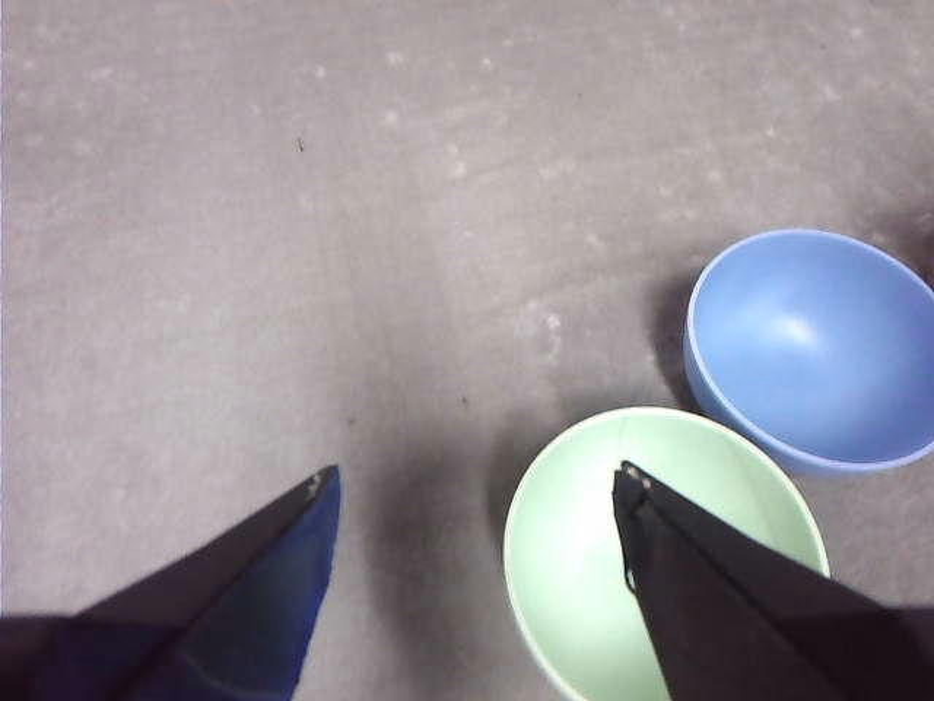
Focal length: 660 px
What's the forward offset of the green bowl at x=584, y=571 from the fingertips along the tool axis?
Answer:
18.8cm in the pointing direction.
How far must I translate sideways so my jaws align with the green bowl at x=584, y=571?
Answer:
I'd say 5.9cm to the right.
For the hand to aim right at the green bowl at x=584, y=571, up or down according to its camera?
Answer:
Looks like down.
